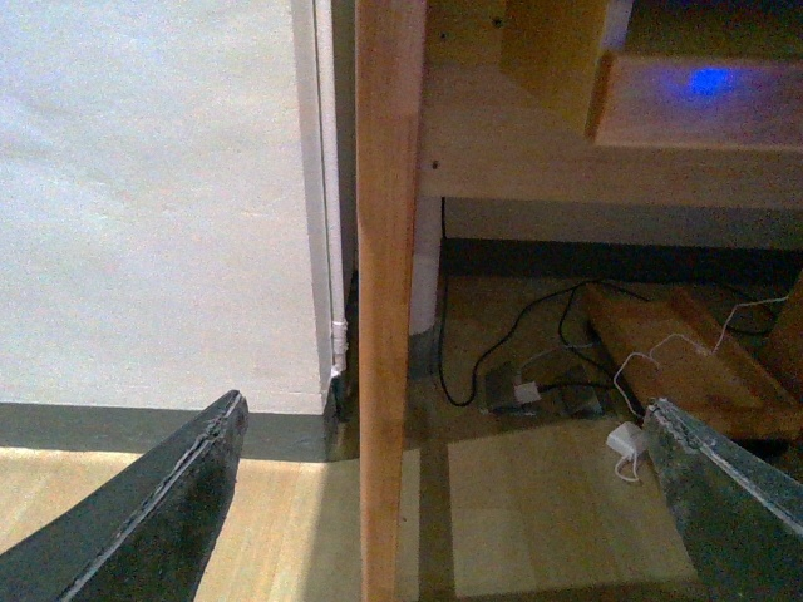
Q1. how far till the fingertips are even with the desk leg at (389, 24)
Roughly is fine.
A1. 23cm

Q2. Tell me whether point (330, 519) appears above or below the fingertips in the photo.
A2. below

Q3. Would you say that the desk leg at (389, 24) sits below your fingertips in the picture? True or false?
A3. false

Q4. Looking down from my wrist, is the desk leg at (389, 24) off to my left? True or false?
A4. true

